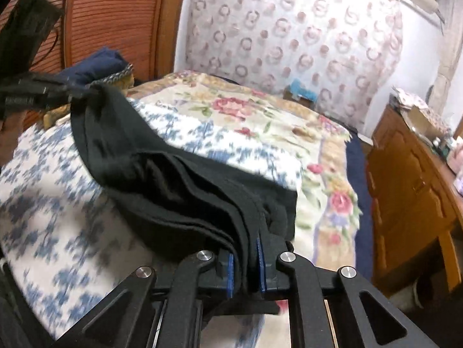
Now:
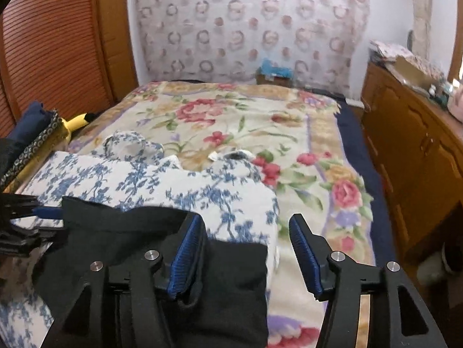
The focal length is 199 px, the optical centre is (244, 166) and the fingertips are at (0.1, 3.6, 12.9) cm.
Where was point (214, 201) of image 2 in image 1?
[263, 157]
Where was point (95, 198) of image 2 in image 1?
[167, 135]
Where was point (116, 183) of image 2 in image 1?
[187, 129]
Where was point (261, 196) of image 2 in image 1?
[293, 163]
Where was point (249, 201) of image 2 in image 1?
[285, 163]
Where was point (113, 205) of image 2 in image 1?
[183, 142]
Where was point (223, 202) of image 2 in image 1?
[269, 159]
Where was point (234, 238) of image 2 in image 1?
[276, 180]
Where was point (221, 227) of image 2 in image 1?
[267, 172]
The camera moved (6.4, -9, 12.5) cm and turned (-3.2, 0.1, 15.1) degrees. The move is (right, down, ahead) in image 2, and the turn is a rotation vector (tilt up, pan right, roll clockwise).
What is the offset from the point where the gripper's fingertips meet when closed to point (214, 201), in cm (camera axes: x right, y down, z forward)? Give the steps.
Match in image 1: (263, 157)
Lens distortion: small
Corrected for the turn = (263, 157) rotated by (3.2, -0.1, -15.1) degrees = (258, 141)
Parallax in y = 141 − 201 = -60 px
Pixels from centre = 141 − 166 = -25 px
Depth = (focal length × move down − pixels from centre × move ahead) ÷ parallax = (199 × (-9) − (-25) × 12.5) ÷ (-60) = (-1791 − (-312.5)) ÷ (-60) = -1478.5 ÷ (-60) = 24.6 cm
Right of the camera = (x − centre x) × depth ÷ focal length = (214 − 244) × 24.6 ÷ 199 = -3.7 cm
Down from the camera = (y − centre y) × depth ÷ focal length = (201 − 166) × 24.6 ÷ 199 = 4.3 cm
Offset = (right, down, depth) − fingertips = (-3.7, 4.3, 24.6) − (0.1, 3.6, 12.9) = (-3.8, 0.7, 11.7) cm
Between the fingers? no
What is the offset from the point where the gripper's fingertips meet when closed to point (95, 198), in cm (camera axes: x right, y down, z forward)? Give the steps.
Match in image 1: (167, 135)
Lens distortion: too large to triangulate
Depth by eye ≈ 24.2 cm
Right of the camera ≈ -23.2 cm
Down from the camera ≈ 5.0 cm
Offset = (right, down, depth) − fingertips = (-23.2, 5.0, 24.2) − (0.1, 3.6, 12.9) = (-23.3, 1.4, 11.3) cm
Between the fingers? no
